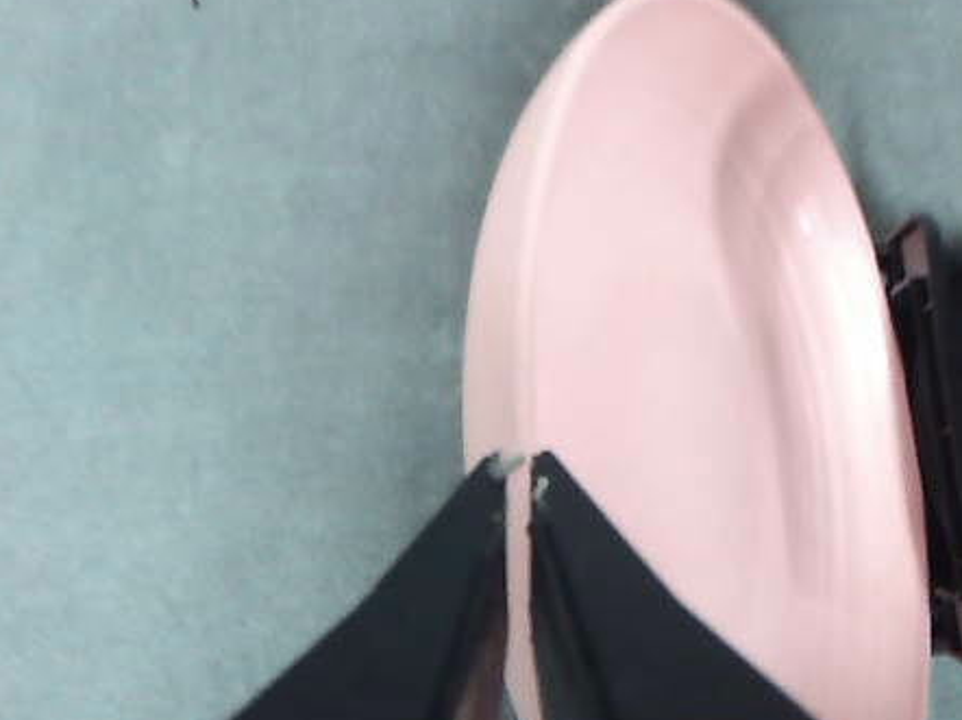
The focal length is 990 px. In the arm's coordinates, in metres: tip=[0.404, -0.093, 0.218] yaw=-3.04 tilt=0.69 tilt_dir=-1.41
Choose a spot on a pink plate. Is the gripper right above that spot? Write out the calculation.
Pink plate: pixel (699, 381)
Where the gripper would land: (555, 546)
Gap right in the image ≈ 0.037 m
Gap up in the image ≈ 0.035 m
Image right, in the arm's axes = (cos(yaw), sin(yaw)) = (cos(-3.04), sin(-3.04)) = (-0.995, -0.101)
Image up, in the arm's axes = (-sin(yaw), cos(yaw)) = (0.101, -0.995)
Move = gap right × image right + gap up × image up = 0.037 × (-0.995, -0.101) + 0.035 × (0.101, -0.995) = (-0.033, -0.039) m
New position = tip + move = (0.404, -0.093) + (-0.033, -0.039) = (0.371, -0.132) m
Length of the move = √((-0.033)² + (-0.039)²) = 0.051 m
Lined up (within 0.02 m)? 0.051 ≥ 0.02, so no
